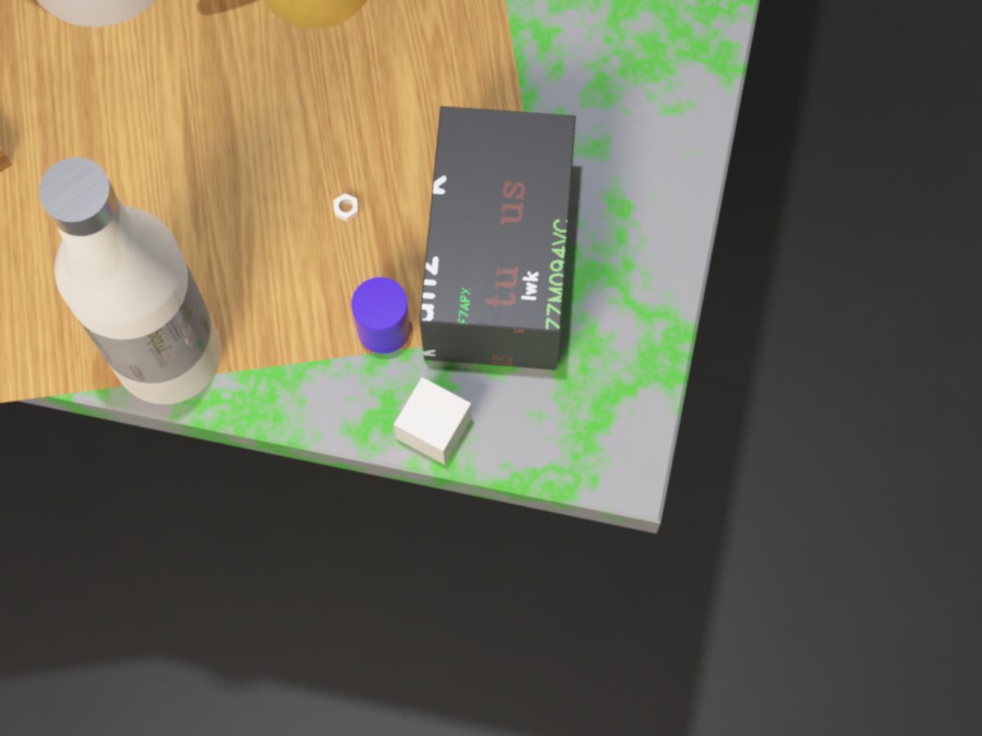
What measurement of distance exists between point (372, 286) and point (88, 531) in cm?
74.7

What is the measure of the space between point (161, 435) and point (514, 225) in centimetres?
78.0

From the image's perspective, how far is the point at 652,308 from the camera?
39.50 inches

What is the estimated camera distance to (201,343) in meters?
0.943

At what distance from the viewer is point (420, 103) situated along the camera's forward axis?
1.040 metres

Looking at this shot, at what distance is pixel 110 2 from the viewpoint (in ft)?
3.383

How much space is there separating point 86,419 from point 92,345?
67.3 centimetres

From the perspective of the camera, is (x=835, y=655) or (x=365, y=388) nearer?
(x=365, y=388)

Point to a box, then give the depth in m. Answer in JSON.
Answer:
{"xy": [497, 238], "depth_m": 0.943}

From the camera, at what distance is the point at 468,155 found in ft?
3.138

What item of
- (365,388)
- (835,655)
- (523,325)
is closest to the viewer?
(523,325)

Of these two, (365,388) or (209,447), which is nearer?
(365,388)

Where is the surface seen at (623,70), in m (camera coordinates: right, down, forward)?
(0.076, -0.172, 1.046)

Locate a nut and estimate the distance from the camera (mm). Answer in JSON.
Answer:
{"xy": [346, 200], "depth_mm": 1018}

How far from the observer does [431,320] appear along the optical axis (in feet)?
3.050

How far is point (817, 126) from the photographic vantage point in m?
1.735

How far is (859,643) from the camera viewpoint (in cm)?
159.0

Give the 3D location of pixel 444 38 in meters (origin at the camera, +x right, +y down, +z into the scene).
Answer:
(-0.027, -0.192, 1.052)

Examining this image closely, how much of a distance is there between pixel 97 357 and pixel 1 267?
7.8 centimetres
